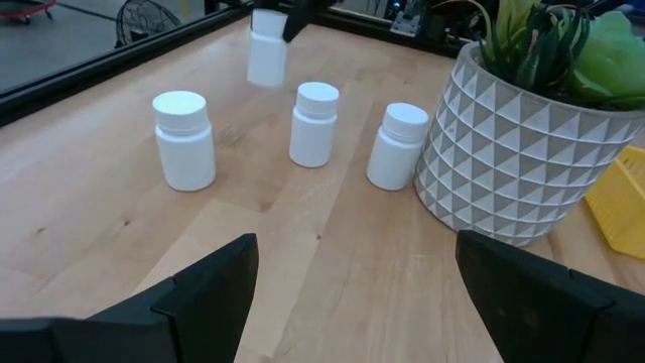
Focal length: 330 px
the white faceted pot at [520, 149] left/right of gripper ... right
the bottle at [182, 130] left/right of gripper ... left
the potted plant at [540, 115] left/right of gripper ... right
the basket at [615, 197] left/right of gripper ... right
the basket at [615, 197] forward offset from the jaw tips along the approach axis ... 0.177 m
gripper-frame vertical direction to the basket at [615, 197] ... down
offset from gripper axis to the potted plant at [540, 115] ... 0.121 m right, then 0.028 m up
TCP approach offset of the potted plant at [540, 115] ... 0.103 m
